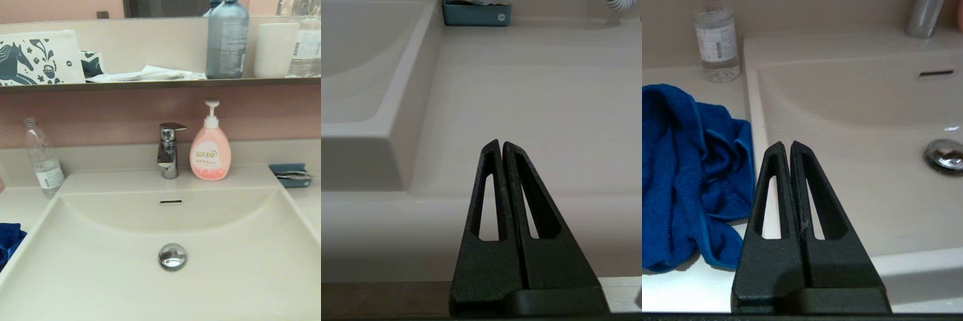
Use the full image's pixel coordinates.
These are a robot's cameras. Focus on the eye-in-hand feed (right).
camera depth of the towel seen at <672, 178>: 26 centimeters.
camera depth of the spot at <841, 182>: 40 centimeters.
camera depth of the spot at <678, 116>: 27 centimeters.
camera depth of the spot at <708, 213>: 26 centimeters.
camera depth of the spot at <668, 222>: 24 centimeters.
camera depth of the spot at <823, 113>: 50 centimeters.
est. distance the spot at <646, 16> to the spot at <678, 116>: 31 centimeters.
